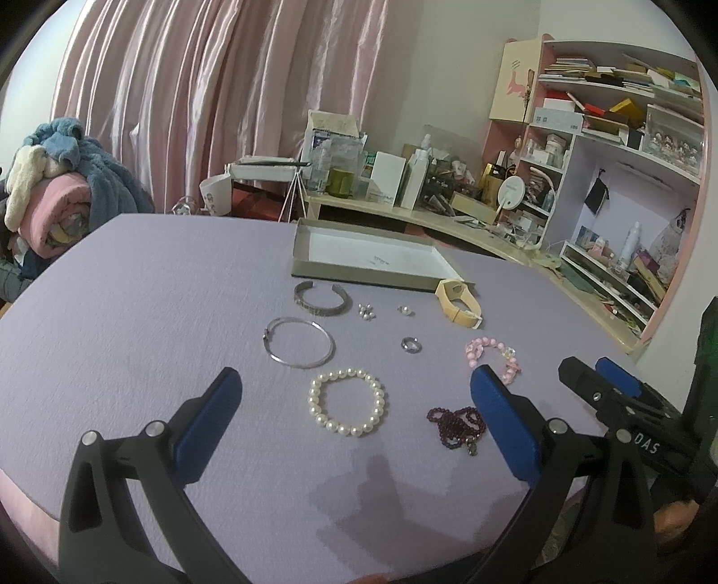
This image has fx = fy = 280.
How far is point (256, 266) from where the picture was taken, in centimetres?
Around 38.1 centimetres.
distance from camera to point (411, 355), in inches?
Roughly 11.5 inches from the viewpoint.
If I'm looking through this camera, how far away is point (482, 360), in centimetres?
It's about 30.5 centimetres away.
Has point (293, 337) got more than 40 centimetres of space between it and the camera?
No
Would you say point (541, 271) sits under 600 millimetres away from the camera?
No
